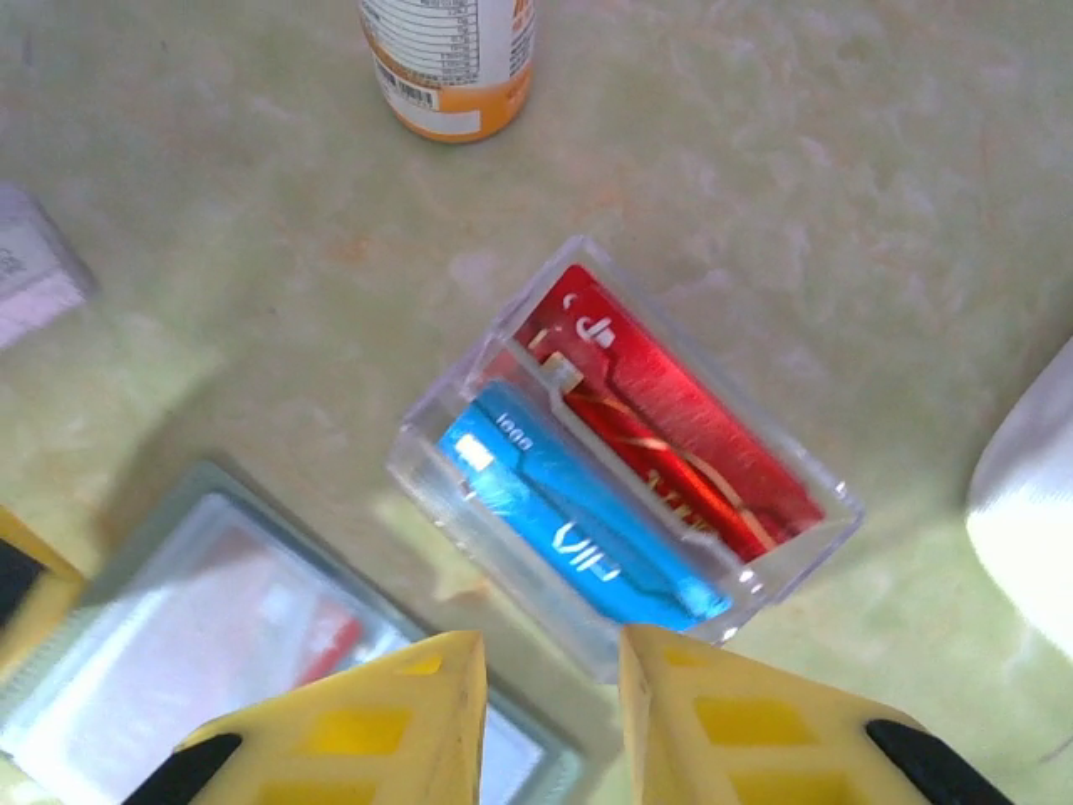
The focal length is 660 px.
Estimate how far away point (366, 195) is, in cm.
22.6
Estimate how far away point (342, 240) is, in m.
0.22
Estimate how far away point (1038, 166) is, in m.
0.25
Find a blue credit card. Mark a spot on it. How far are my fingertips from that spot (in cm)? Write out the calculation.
Where the fingertips would meet: pixel (553, 659), depth ≈ 9.3 cm
Blue credit card: pixel (523, 465), depth ≈ 18.3 cm
Forward = object depth - fingertip depth = 18.3 - 9.3 = 9.0 cm
Right of the fingertips ≈ -0.7 cm
Down from the fingertips ≈ -1.9 cm
Distance = √(forward² + right² + down²) = √(9.0² + (-0.7)² + (-1.9)²) = 9.2 cm
